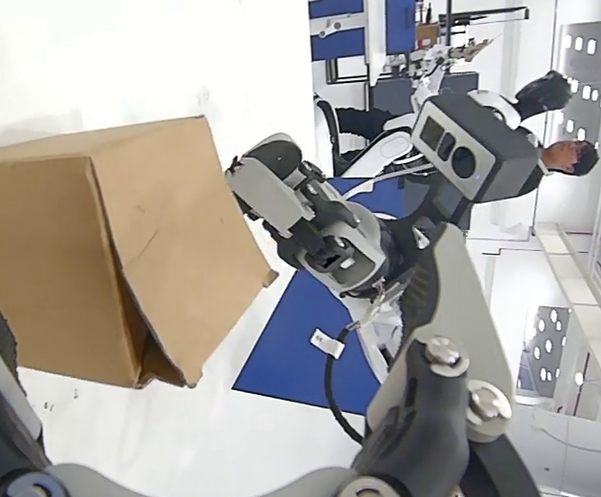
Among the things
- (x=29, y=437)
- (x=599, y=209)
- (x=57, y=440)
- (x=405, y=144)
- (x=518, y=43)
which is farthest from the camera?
(x=599, y=209)

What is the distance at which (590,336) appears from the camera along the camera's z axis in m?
6.557

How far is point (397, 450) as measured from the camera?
0.255ft

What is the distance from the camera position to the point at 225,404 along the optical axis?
0.449 m

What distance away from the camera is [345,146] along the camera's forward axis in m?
3.022

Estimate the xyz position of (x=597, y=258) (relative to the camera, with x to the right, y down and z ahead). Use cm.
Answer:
(382.3, 11.6, 672.5)

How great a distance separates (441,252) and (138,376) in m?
0.105

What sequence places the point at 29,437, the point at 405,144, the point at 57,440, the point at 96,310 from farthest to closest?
the point at 405,144 > the point at 57,440 > the point at 96,310 > the point at 29,437

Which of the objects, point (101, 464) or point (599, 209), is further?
point (599, 209)

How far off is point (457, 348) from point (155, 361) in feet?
0.342

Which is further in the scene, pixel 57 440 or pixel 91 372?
pixel 57 440

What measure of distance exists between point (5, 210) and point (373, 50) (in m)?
2.377

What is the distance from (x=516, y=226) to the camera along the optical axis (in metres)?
6.673

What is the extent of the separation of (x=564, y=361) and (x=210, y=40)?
292.31 inches

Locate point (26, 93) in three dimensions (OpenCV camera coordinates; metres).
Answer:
(-0.124, -0.071, 0.183)

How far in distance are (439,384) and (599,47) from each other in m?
7.347

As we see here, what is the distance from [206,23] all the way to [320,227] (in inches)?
8.47

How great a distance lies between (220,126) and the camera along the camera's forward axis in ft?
1.314

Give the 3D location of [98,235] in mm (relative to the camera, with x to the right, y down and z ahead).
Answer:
(-60, -4, 129)

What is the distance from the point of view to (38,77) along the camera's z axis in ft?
0.621

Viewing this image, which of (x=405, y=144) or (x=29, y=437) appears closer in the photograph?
(x=29, y=437)

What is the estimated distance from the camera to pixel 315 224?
273 millimetres

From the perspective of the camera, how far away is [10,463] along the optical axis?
62mm
